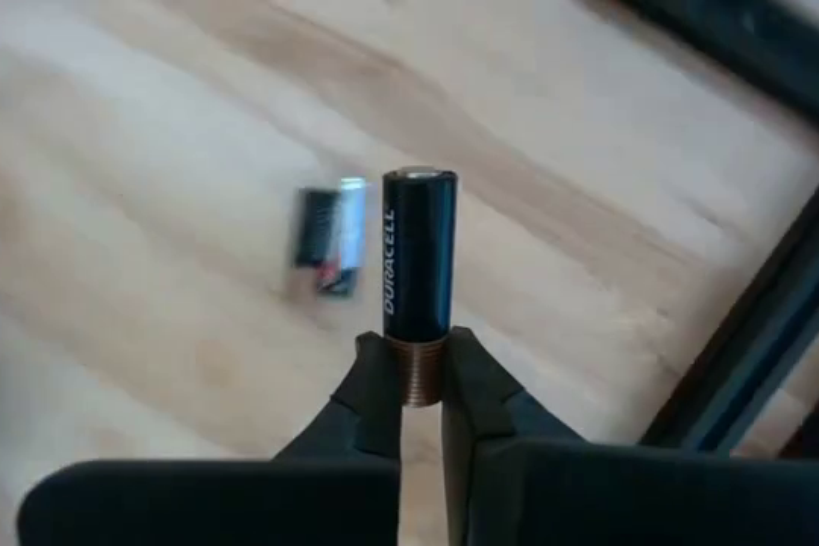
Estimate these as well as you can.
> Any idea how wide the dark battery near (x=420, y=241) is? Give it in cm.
roughly 1.3 centimetres
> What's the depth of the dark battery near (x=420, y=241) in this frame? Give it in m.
roughly 0.090 metres
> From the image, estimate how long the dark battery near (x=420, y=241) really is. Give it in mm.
roughly 41 millimetres
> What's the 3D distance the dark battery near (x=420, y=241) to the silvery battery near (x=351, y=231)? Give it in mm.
roughly 107 millimetres
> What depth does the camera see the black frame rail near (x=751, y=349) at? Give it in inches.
roughly 7.6 inches
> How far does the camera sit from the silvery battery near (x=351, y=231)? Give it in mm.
roughly 196 millimetres
